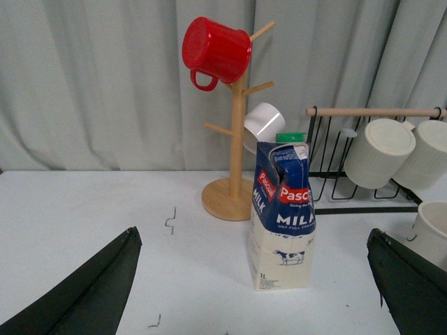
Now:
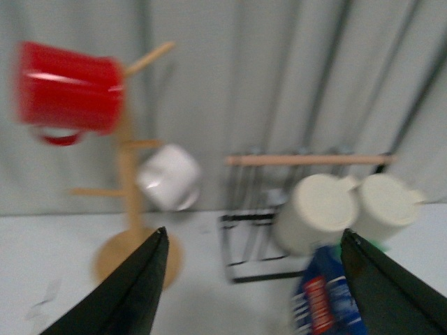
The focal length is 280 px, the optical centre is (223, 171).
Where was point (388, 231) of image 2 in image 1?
[444, 160]
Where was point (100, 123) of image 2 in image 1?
[237, 70]
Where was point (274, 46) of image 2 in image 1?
[343, 23]
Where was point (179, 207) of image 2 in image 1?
hidden
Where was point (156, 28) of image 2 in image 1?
[261, 13]
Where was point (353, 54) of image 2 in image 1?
[408, 25]
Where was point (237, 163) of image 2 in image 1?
[316, 113]
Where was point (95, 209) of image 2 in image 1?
[194, 164]
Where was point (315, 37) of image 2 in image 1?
[376, 13]
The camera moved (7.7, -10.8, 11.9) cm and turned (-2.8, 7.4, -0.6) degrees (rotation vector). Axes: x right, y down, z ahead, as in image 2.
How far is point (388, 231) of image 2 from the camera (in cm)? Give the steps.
Same point in image 1: (444, 160)
Lens distortion: small
With the camera's turn undone = (444, 160) rotated by (2.8, -7.4, 0.6) degrees = (391, 150)
Shift in y = 150 - 231 = -81 px
Pixels from centre = 150 - 171 = -21 px
Depth = (focal length × move down - pixels from centre × move ahead) / shift = (280 × (-10.8) - (-21) × 11.9) / (-81) = (-3024 - (-249.9)) / (-81) = -2774.1 / (-81) = 34.2 cm
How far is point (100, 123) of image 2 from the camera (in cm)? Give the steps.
Same point in image 1: (237, 70)
Lens distortion: small
With the camera's turn undone = (237, 70) rotated by (2.8, -7.4, 0.6) degrees = (202, 54)
Shift in x = 202 - 100 = 102 px
Pixels from centre = 202 - 223 = -21 px
Depth = (focal length × move right - pixels from centre × move ahead) / shift = (280 × 7.7 - (-21) × 11.9) / 102 = (2156 - (-249.9)) / 102 = 2405.9 / 102 = 23.6 cm
